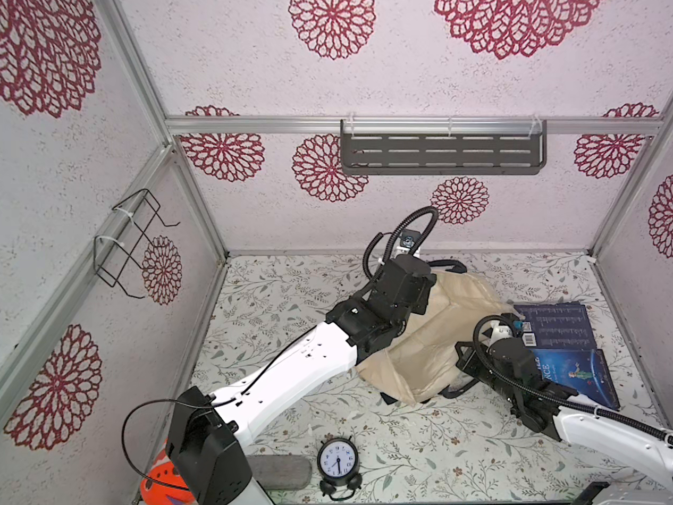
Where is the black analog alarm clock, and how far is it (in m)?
(337, 457), 0.815 m
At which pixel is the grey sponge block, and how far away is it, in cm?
(277, 473), 79.2 cm
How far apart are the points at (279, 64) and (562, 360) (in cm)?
91.7
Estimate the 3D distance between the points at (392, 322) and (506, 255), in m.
0.773
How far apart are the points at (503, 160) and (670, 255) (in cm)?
47.2
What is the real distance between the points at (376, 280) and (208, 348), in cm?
57.4
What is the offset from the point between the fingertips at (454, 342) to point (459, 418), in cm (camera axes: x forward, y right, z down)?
4.7, 1.8, 18.0
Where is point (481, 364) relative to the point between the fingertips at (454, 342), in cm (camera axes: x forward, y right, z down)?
-19.4, 1.4, 1.2
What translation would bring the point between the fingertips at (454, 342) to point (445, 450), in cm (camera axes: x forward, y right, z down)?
0.4, -2.0, 23.6
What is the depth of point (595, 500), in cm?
65.5
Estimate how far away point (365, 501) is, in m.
0.794
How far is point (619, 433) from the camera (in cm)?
52.1
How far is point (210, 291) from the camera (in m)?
1.211
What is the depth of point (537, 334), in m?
0.967
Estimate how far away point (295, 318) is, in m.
1.081
